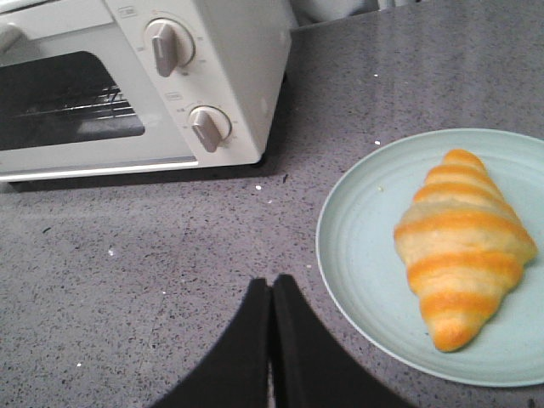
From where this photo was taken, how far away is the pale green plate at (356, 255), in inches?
12.5 inches

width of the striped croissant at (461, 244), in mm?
81 millimeters

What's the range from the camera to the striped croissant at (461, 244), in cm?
25.4 centimeters

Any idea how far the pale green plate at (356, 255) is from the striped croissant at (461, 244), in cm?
8.3 centimeters

